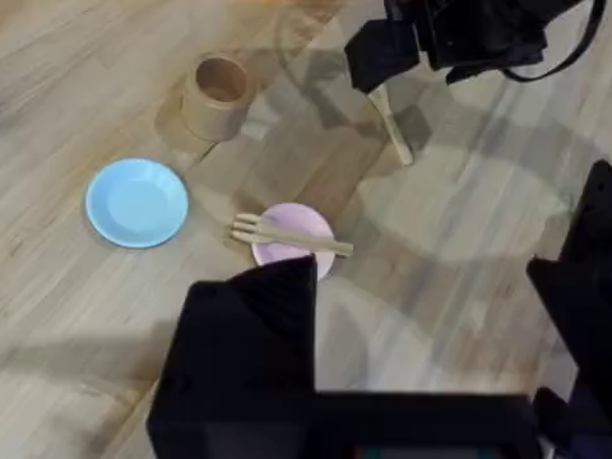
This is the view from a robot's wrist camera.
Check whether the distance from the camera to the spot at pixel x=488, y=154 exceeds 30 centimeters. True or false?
True

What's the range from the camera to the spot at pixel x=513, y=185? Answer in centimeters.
54.9

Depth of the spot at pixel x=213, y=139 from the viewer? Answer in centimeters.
43.9

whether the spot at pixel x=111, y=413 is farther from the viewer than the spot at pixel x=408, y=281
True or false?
False

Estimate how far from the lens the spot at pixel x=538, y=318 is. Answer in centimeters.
49.9

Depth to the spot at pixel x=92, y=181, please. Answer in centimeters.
38.4

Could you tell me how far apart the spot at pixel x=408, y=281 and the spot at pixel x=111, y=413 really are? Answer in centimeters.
28.6

